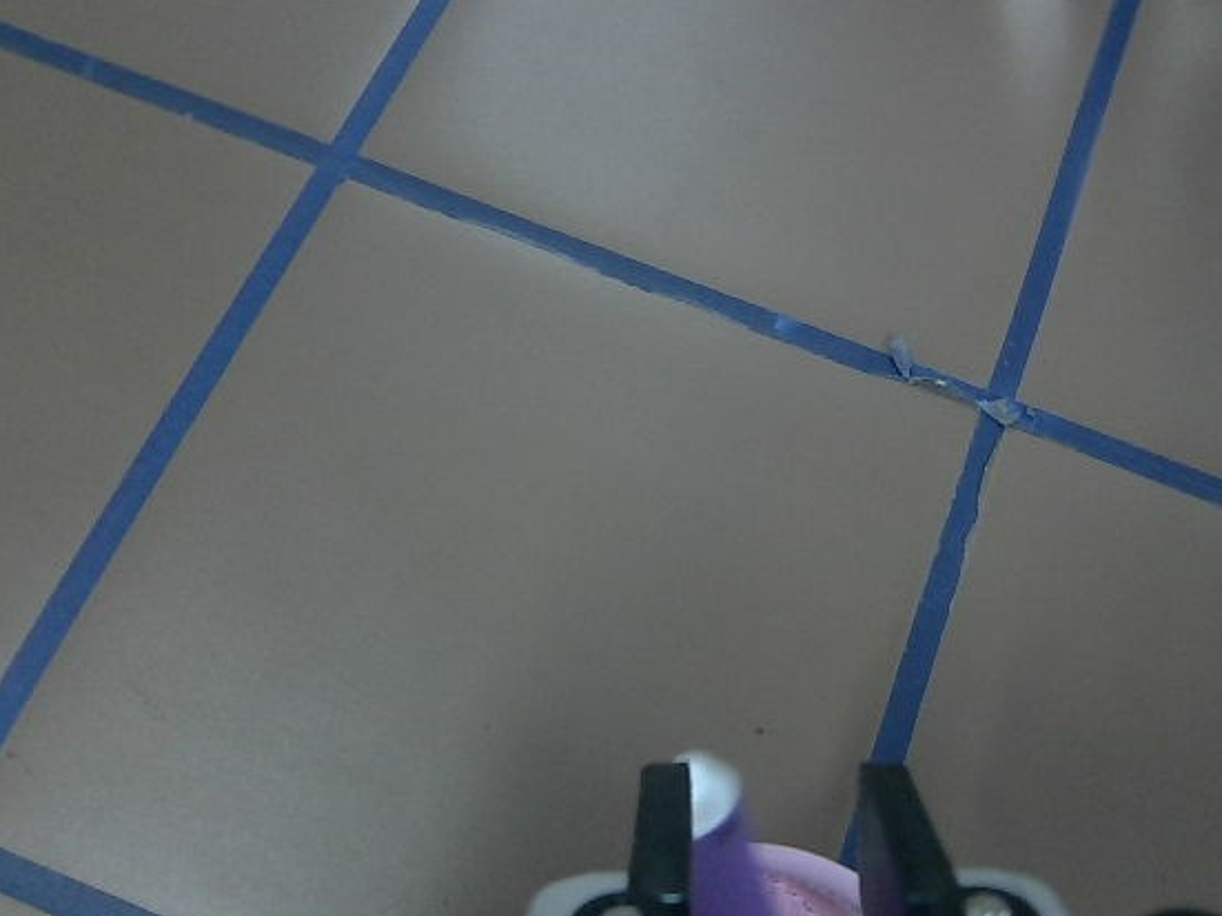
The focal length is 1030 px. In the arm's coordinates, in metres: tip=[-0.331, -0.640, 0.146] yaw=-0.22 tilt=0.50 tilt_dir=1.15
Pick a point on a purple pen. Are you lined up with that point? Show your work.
Purple pen: at (726, 874)
Where the gripper would land: (729, 836)
Error right in the image: about 0.000 m
Error up in the image: about -0.007 m
Image right, in the arm's axes = (cos(yaw), sin(yaw)) = (cos(-0.22), sin(-0.22)) = (0.976, -0.218)
Image up, in the arm's axes = (-sin(yaw), cos(yaw)) = (0.218, 0.976)
Move = error right * image right + error up * image up = 0.000 * (0.976, -0.218) + (-0.007) * (0.218, 0.976) = (-0.002, -0.007) m
Target = tip + move = (-0.331, -0.640) + (-0.002, -0.007) = (-0.333, -0.647) m
Distance to move = sqrt((-0.002)^2 + (-0.007)^2) = 0.007 m
Lined up (within 0.02 m)? 0.007 < 0.02, so yes
